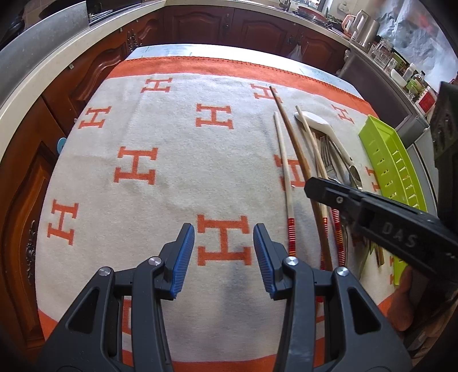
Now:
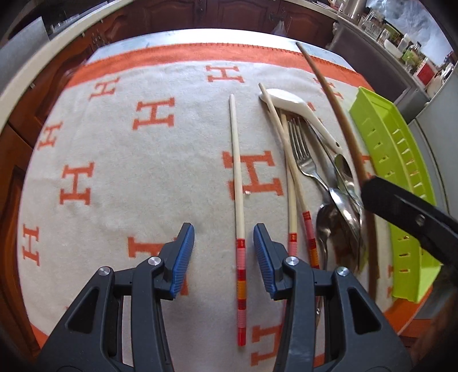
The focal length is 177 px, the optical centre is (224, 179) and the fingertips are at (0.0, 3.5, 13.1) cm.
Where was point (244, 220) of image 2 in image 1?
[293, 205]
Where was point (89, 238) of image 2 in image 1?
[152, 215]
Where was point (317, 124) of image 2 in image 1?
[337, 142]
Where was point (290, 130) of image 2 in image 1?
[318, 145]
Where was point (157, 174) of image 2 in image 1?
[225, 165]
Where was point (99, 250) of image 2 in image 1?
[165, 227]
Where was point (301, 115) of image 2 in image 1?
[326, 134]
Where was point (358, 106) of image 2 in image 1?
[366, 130]
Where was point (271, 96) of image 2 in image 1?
[305, 116]
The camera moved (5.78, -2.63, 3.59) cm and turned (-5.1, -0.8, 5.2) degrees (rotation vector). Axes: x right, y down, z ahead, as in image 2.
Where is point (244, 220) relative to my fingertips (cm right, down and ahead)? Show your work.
Match in image 1: (293, 205)
Lens distortion: too large to triangulate
Depth by eye ≈ 13.3 cm
Right of the camera = (x - centre x) * depth / focal length = (244 - 224) * 13.3 / 177 = 1.5 cm
Down from the camera = (y - centre y) * depth / focal length = (220 - 179) * 13.3 / 177 = 3.1 cm
From the fingertips = (right, down, depth) - fingertips = (1.5, 3.1, 13.3) - (0.0, 3.5, 13.1) = (1.5, -0.4, 0.2) cm
Is that point where the fingertips would close? yes
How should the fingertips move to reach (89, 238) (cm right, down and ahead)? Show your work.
Match in image 1: (152, 215)
Lens distortion: too large to triangulate
Depth by eye ≈ 11.4 cm
Right of the camera ≈ -11.8 cm
Down from the camera ≈ 5.1 cm
From the fingertips = (right, down, depth) - fingertips = (-11.8, 5.1, 11.4) - (0.0, 3.5, 13.1) = (-11.8, 1.6, -1.7) cm
Is that point where the fingertips would close? no
